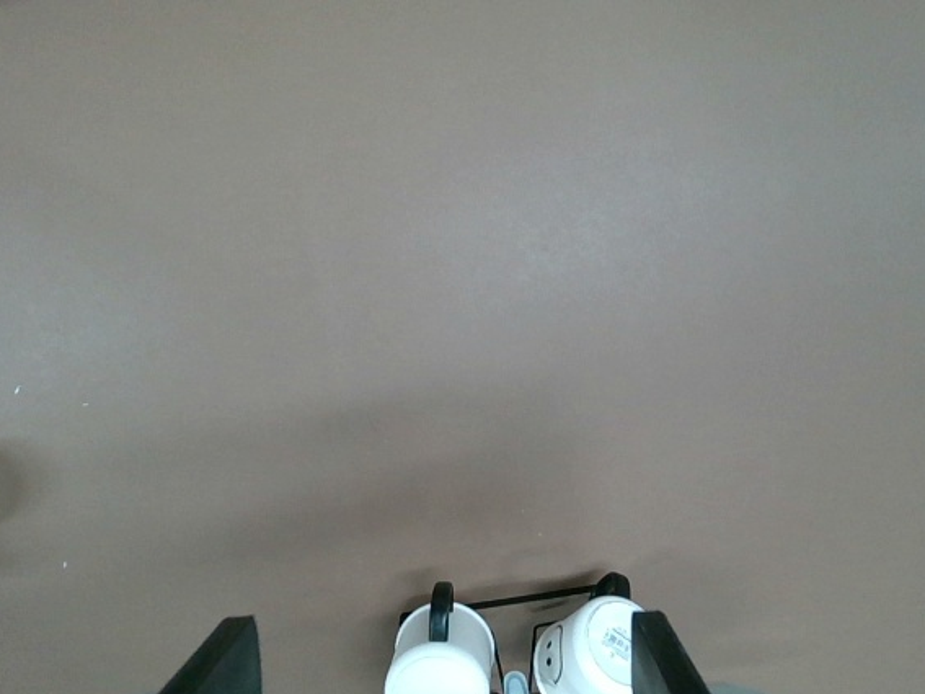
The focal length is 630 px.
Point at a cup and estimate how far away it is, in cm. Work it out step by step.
Position in the image: (439, 676)
Opposite edges: (396, 653), (489, 676)
Size in pixels = √((489 − 396)² + (676 − 653)²) = 96 px
True size ≈ 8.0 cm
Distance from the camera = focal length × true size / size in pixels = 630 × 8.0 / 96 = 52.5 cm
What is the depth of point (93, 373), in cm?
62.3
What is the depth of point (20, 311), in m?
0.613
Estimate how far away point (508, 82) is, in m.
0.581
